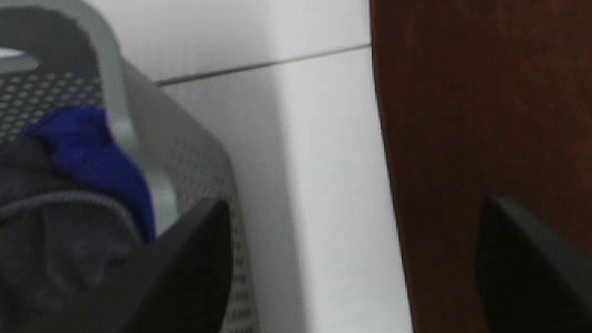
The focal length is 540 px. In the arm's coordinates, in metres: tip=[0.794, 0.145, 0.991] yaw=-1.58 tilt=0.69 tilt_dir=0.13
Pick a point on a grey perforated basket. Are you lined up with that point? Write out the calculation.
Grey perforated basket: pixel (70, 64)
Spot straight below the gripper: (385, 261)
Error right in the image ≈ -0.170 m
Error up in the image ≈ 0.099 m
Image right, in the arm's axes = (cos(yaw), sin(yaw)) = (cos(-1.58), sin(-1.58)) = (-0.009, -1.000)
Image up, in the arm's axes = (-sin(yaw), cos(yaw)) = (1.000, -0.009)
Move = error right × image right + error up × image up = -0.170 × (-0.009, -1.000) + 0.099 × (1.000, -0.009) = (0.101, 0.169) m
Goal = tip + move = (0.794, 0.145) + (0.101, 0.169) = (0.895, 0.314) m
Distance to move = √(0.101² + 0.169²) = 0.197 m
Lined up (within 0.02 m)? 0.197 ≥ 0.02, so no
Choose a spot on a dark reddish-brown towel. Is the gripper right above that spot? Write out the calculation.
Dark reddish-brown towel: pixel (544, 84)
Spot straight below the gripper: (385, 261)
Error right in the image ≈ 0.118 m
Error up in the image ≈ 0.125 m
Image right, in the arm's axes = (cos(yaw), sin(yaw)) = (cos(-1.58), sin(-1.58)) = (-0.009, -1.000)
Image up, in the arm's axes = (-sin(yaw), cos(yaw)) = (1.000, -0.009)
Move = error right × image right + error up × image up = 0.118 × (-0.009, -1.000) + 0.125 × (1.000, -0.009) = (0.124, -0.119) m
Goal = tip + move = (0.794, 0.145) + (0.124, -0.119) = (0.918, 0.026) m
Distance to move = √(0.124² + (-0.119)²) = 0.172 m
Lined up (within 0.02 m)? 0.172 ≥ 0.02, so no
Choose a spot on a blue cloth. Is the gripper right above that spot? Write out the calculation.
Blue cloth: pixel (84, 155)
Spot straight below the gripper: (385, 261)
Error right in the image ≈ -0.192 m
Error up in the image ≈ 0.062 m
Image right, in the arm's axes = (cos(yaw), sin(yaw)) = (cos(-1.58), sin(-1.58)) = (-0.009, -1.000)
Image up, in the arm's axes = (-sin(yaw), cos(yaw)) = (1.000, -0.009)
Move = error right × image right + error up × image up = -0.192 × (-0.009, -1.000) + 0.062 × (1.000, -0.009) = (0.064, 0.191) m
Goal = tip + move = (0.794, 0.145) + (0.064, 0.191) = (0.858, 0.336) m
Distance to move = √(0.064² + 0.191²) = 0.201 m
Lined up (within 0.02 m)? 0.201 ≥ 0.02, so no
